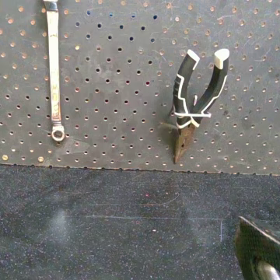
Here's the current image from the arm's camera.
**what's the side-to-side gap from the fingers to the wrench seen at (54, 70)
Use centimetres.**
8.3 centimetres to the left

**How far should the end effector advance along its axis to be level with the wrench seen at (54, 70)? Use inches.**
9.8 inches

